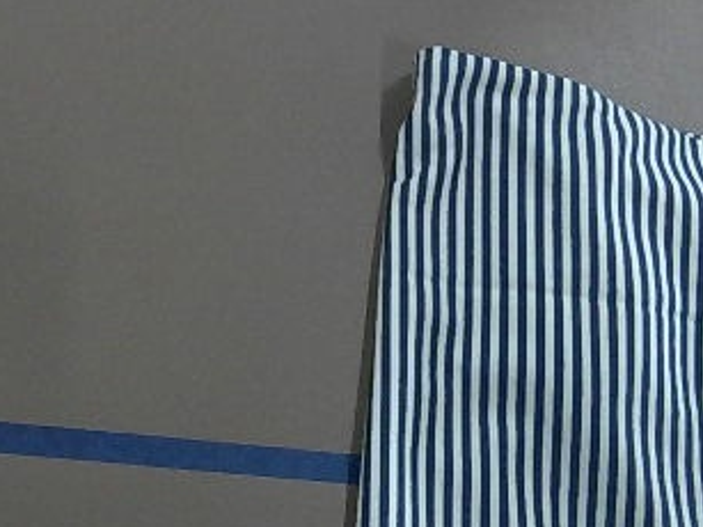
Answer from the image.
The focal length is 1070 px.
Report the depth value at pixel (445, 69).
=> 39.8 centimeters
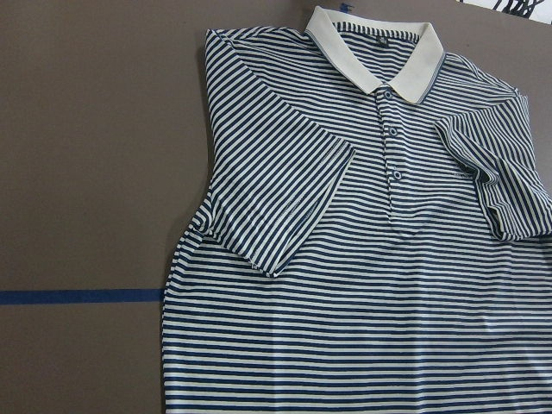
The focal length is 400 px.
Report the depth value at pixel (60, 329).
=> 29.1 centimeters
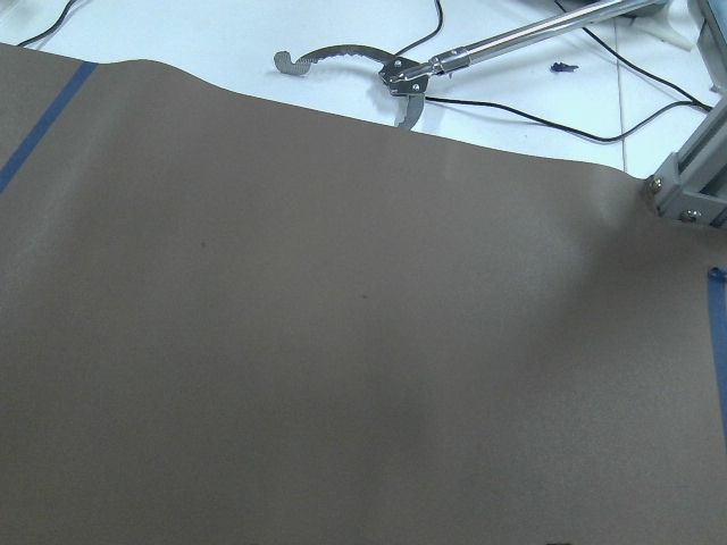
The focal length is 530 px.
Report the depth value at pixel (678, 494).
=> 23.4 centimeters
